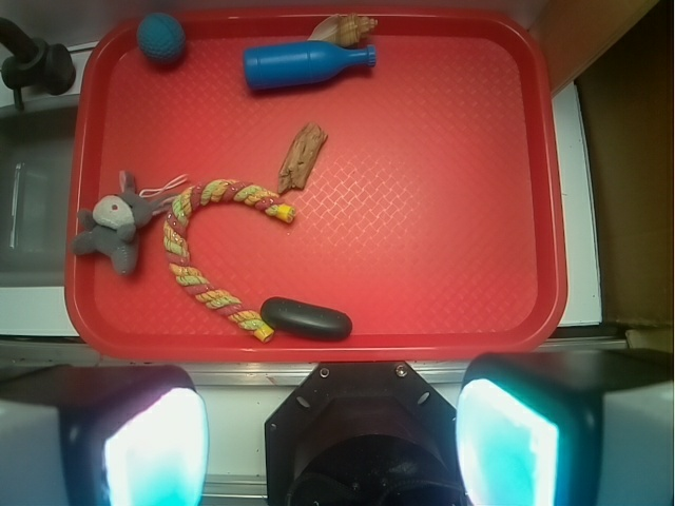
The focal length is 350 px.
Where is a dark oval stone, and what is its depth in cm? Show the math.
Location: (305, 317)
Endpoints: (260, 309), (350, 331)
Span in pixels = sqrt((350 - 260)^2 + (331 - 309)^2) = 93 px
Actual span ≈ 7.1 cm
Distance = focal length * actual span / span in pixels = 350 * 7.1 / 93 = 26.7 cm
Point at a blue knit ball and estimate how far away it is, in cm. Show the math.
Location: (161, 38)
Endpoints: (137, 38), (185, 38)
Span in pixels = 185 - 137 = 48 px
Actual span ≈ 4.0 cm
Distance = focal length * actual span / span in pixels = 350 * 4.0 / 48 = 29.2 cm
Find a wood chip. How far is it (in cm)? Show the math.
Location: (302, 156)
Endpoints: (285, 191), (316, 124)
Span in pixels = sqrt((316 - 285)^2 + (191 - 124)^2) = 74 px
Actual span ≈ 6.3 cm
Distance = focal length * actual span / span in pixels = 350 * 6.3 / 74 = 29.8 cm
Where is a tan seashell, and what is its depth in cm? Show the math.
Location: (344, 26)
Endpoints: (313, 30), (372, 30)
Span in pixels = 372 - 313 = 59 px
Actual span ≈ 5.0 cm
Distance = focal length * actual span / span in pixels = 350 * 5.0 / 59 = 29.7 cm
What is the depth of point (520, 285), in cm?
28.6
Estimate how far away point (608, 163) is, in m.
0.276
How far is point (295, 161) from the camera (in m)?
0.288
